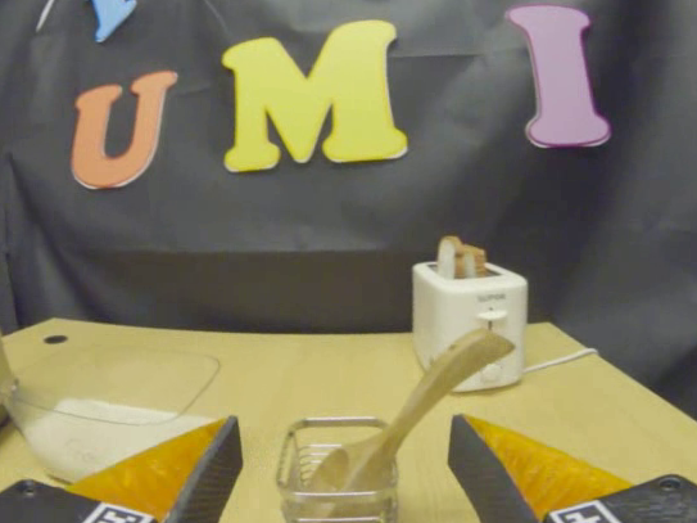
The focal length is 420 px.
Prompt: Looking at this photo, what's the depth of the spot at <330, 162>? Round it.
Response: 74 centimeters.

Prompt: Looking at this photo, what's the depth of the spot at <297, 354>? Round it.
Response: 70 centimeters.

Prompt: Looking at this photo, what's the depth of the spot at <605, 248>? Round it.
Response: 65 centimeters.

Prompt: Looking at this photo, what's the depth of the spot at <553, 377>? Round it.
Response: 53 centimeters.

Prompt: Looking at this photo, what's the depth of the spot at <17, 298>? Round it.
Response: 95 centimeters.

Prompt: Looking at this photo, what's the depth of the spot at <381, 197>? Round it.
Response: 72 centimeters.

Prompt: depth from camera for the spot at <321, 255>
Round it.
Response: 76 centimeters.

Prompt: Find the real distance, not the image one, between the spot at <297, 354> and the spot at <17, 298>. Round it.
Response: 92 centimeters.

